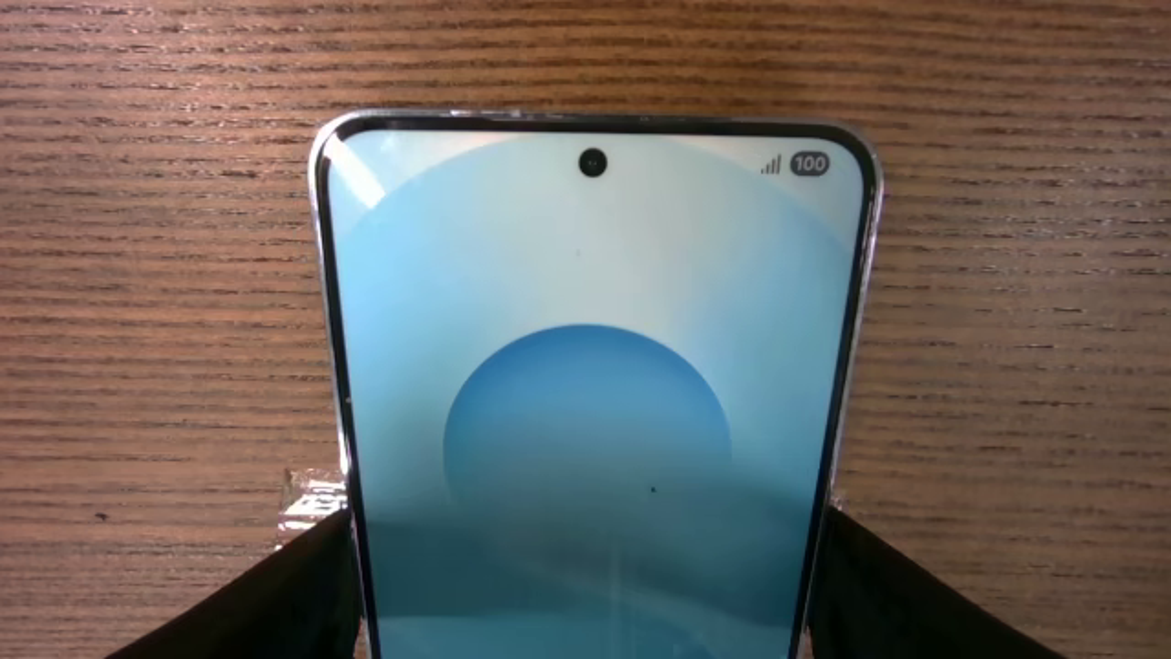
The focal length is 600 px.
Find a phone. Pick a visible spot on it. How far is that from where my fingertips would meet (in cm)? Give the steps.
Where the fingertips would meet: pixel (580, 542), depth ≈ 9.5 cm
Phone: pixel (595, 271), depth ≈ 7.4 cm
Forward = object depth - fingertip depth = 7.4 - 9.5 = -2.1 cm
Right of the fingertips ≈ 0.2 cm
Down from the fingertips ≈ -4.1 cm
Total distance = √(forward² + right² + down²) = √((-2.1)² + 0.2² + (-4.1)²) = 4.6 cm
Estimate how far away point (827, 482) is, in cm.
8.6
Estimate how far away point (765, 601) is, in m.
0.089
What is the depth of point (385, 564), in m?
0.087
